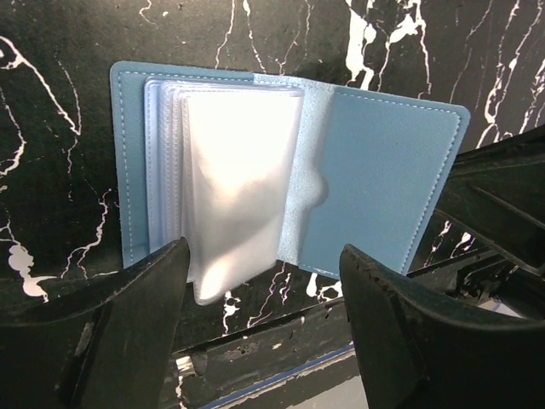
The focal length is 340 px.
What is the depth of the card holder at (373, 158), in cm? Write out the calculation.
Physical span ≈ 14.6 cm
Opposite edges: (118, 178), (433, 206)
Span in pixels = √((433 − 118)² + (206 − 178)²) = 316 px
Depth = focal length × physical span / span in pixels = 340 × 14.6 / 316 = 15.7 cm
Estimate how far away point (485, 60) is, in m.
0.214
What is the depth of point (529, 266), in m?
0.164
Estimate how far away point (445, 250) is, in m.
0.312
